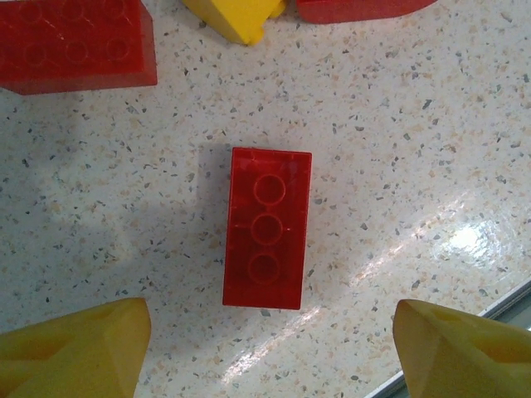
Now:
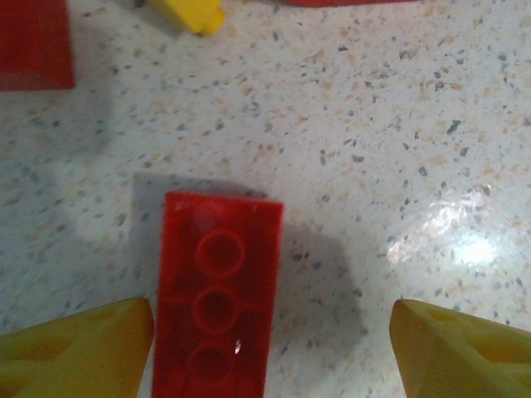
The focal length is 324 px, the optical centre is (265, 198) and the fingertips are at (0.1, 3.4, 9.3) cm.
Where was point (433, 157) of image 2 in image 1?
[413, 126]
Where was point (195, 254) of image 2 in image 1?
[253, 189]
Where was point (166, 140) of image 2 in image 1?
[222, 119]
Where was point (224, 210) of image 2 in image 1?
[271, 159]
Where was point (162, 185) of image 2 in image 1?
[220, 151]
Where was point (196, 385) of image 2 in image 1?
[253, 285]
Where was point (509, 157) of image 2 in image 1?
[468, 124]
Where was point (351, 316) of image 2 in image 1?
[359, 244]
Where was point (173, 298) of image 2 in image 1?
[237, 224]
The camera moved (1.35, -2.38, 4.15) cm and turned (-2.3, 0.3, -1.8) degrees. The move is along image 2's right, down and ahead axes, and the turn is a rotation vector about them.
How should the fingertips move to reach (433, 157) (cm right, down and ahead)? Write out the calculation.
Match in image 1: (413, 126)
Lens distortion: small
Corrected for the turn = (413, 126) rotated by (2.3, -0.3, 1.8) degrees = (415, 117)
Parallax in y = 117 - 157 = -40 px
Pixels from centre = 117 - 198 = -81 px
Depth = (focal length * move down - pixels from centre * move ahead) / parallax = (324 * (-2.38) - (-81) * 4.15) / (-40) = (-771.12 - (-336.15)) / (-40) = -434.97 / (-40) = 10.9 cm
Right of the camera = (x - centre x) * depth / focal length = (433 - 265) * 10.9 / 324 = 5.7 cm
Down from the camera = (y - centre y) * depth / focal length = (157 - 198) * 10.9 / 324 = -1.4 cm
Offset = (right, down, depth) - fingertips = (5.7, -1.4, 10.9) - (0.1, 3.4, 9.3) = (5.6, -4.8, 1.6) cm
Is that point where the fingertips would close? no
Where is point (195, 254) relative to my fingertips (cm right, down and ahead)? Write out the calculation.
Match in image 1: (253, 189)
Lens distortion: small
Corrected for the turn = (253, 189) rotated by (2.3, -0.3, 1.8) degrees = (252, 176)
Parallax in y = 176 - 254 = -78 px
Pixels from centre = 176 - 198 = -22 px
Depth = (focal length * move down - pixels from centre * move ahead) / parallax = (324 * (-2.38) - (-22) * 4.15) / (-78) = (-771.12 - (-91.3)) / (-78) = -679.82 / (-78) = 8.7 cm
Right of the camera = (x - centre x) * depth / focal length = (195 - 265) * 8.7 / 324 = -1.9 cm
Down from the camera = (y - centre y) * depth / focal length = (254 - 198) * 8.7 / 324 = 1.5 cm
Offset = (right, down, depth) - fingertips = (-1.9, 1.5, 8.7) - (0.1, 3.4, 9.3) = (-2.0, -1.9, -0.6) cm
Is that point where the fingertips would close? no
